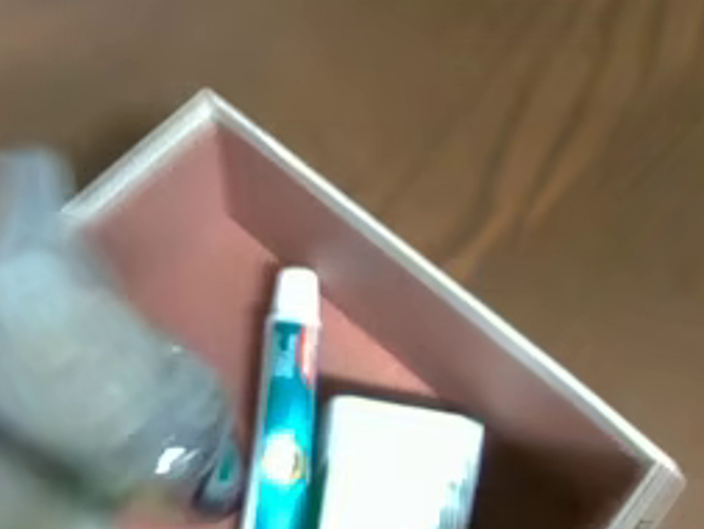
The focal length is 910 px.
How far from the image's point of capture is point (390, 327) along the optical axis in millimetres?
341

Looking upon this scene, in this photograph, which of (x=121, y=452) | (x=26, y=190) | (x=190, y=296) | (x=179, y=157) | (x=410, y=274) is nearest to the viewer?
(x=26, y=190)

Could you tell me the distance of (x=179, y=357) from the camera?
0.253m

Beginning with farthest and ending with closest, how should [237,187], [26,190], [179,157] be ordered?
1. [237,187]
2. [179,157]
3. [26,190]

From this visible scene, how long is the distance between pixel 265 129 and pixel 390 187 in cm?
6.4

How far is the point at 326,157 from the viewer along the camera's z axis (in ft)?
1.342

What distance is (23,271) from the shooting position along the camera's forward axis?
0.658ft

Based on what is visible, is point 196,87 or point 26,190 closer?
point 26,190

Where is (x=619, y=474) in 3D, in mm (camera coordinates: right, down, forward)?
(81, 64, 285)

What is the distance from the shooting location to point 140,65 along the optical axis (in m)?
0.426

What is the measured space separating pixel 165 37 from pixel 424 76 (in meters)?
0.126

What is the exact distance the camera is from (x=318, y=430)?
35.1cm

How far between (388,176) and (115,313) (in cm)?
20.2

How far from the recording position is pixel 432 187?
405 millimetres

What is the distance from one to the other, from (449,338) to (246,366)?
0.095 m

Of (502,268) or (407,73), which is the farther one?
(407,73)

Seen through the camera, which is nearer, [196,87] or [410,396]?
[410,396]

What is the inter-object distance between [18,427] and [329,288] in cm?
15.6

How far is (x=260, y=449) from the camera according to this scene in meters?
0.325

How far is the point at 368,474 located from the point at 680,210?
190 millimetres

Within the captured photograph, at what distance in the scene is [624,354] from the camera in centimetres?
37.7

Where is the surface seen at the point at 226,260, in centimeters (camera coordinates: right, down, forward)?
(-5.4, -0.2, 38.2)

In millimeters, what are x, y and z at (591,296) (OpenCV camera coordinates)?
(98, 13, 387)
